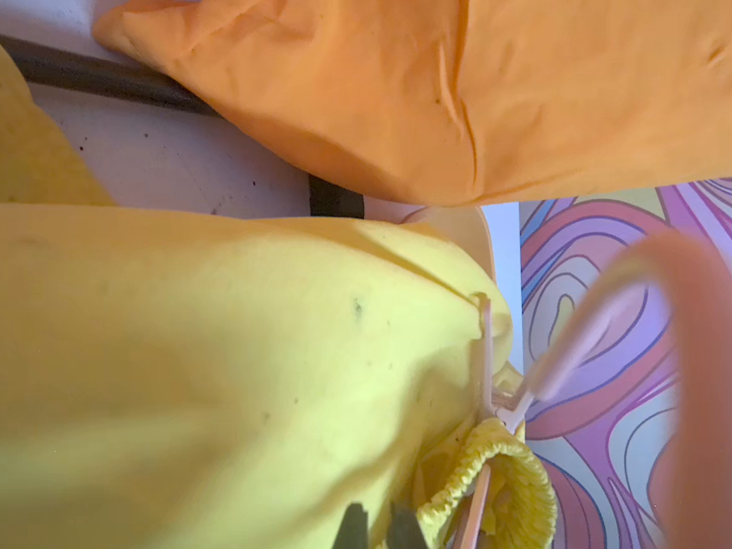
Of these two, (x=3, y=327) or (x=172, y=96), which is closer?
(x=3, y=327)

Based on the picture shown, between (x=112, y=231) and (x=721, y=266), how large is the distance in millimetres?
649

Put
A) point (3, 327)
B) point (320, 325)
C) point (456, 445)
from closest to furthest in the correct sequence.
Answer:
point (3, 327) → point (320, 325) → point (456, 445)

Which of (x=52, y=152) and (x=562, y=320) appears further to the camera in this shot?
(x=562, y=320)

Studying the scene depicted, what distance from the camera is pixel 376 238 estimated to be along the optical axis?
159mm

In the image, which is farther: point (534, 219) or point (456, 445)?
point (534, 219)

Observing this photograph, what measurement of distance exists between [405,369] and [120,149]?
0.154 metres

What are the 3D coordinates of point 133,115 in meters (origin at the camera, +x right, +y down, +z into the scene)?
(-0.105, -0.067, 0.198)

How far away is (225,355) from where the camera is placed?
0.104m

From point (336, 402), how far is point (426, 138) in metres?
0.152

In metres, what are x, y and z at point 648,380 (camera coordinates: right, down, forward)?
(0.393, 0.139, 0.579)

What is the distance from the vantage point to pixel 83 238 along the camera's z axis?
87 mm

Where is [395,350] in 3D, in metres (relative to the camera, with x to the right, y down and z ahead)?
(0.011, 0.026, 0.152)

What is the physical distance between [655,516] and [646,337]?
0.786 ft

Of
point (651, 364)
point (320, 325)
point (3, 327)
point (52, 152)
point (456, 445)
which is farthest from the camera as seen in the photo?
point (651, 364)

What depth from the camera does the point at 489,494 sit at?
0.646 feet

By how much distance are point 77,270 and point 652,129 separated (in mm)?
222

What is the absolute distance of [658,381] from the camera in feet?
1.877

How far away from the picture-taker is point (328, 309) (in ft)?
0.409

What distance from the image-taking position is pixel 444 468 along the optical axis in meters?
0.178

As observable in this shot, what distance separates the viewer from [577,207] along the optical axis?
0.630 m

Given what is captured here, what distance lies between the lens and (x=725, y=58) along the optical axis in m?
0.170

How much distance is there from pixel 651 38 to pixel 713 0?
2.1 centimetres
